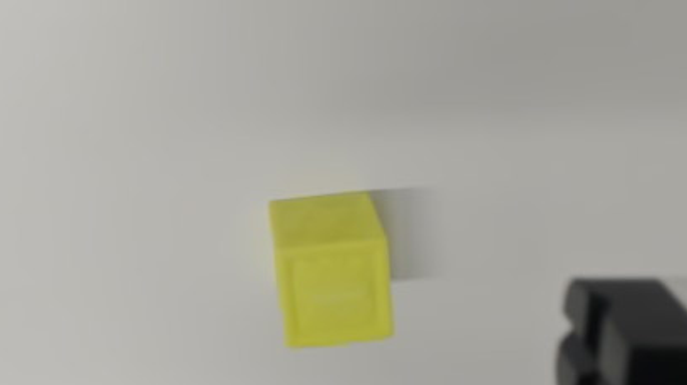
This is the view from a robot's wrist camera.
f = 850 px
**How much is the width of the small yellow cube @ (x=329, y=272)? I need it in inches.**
2.2 inches.

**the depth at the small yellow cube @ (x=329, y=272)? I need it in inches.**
16.3 inches.

